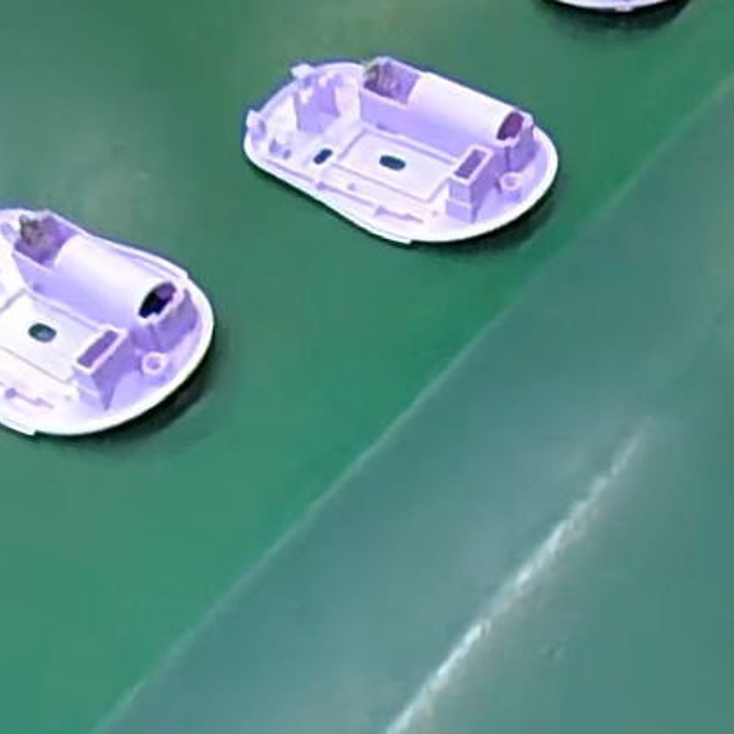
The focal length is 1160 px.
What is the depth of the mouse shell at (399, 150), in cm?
34.7
